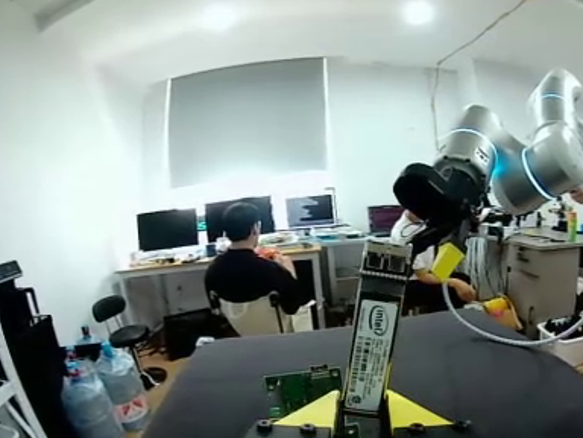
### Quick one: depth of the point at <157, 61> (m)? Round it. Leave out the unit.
2.7

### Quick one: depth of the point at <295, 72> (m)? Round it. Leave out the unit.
3.0

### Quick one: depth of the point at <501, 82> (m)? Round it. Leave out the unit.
2.7

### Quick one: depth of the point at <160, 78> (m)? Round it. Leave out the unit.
3.0

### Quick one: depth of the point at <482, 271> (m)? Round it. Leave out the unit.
2.1

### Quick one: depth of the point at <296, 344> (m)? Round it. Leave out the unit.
0.6

